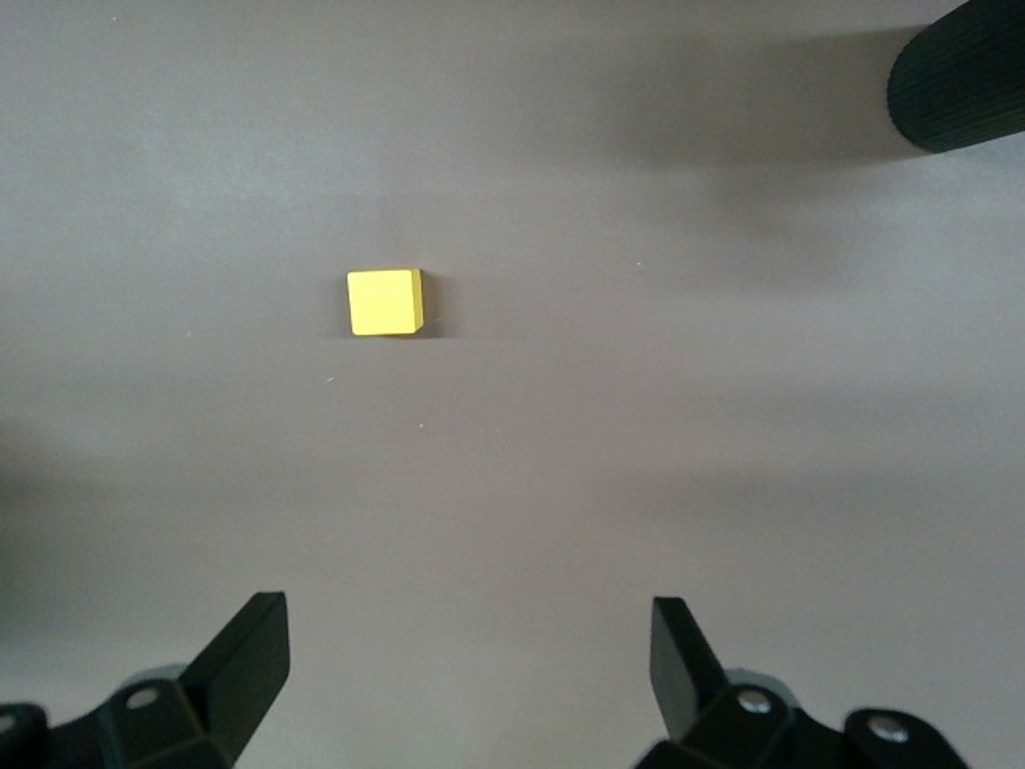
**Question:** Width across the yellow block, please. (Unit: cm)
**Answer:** 5.8

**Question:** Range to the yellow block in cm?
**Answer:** 47.8

